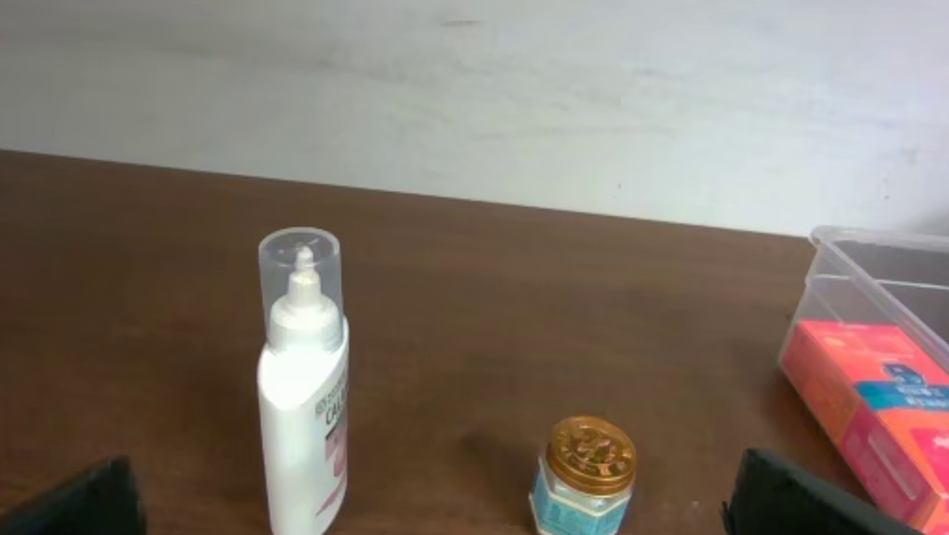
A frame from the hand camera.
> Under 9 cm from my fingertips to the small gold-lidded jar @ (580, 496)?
no
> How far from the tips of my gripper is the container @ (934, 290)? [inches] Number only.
17
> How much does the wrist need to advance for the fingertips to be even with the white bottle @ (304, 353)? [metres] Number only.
0.12
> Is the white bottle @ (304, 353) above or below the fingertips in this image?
above
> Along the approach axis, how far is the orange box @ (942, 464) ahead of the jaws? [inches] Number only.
6
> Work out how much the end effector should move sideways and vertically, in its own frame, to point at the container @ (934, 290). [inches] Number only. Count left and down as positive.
-13, 5
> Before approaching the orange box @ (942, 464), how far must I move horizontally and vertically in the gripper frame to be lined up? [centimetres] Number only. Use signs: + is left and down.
-24, 14
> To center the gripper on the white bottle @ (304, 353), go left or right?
left
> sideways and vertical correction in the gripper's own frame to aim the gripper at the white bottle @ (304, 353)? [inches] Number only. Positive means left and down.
2, 2
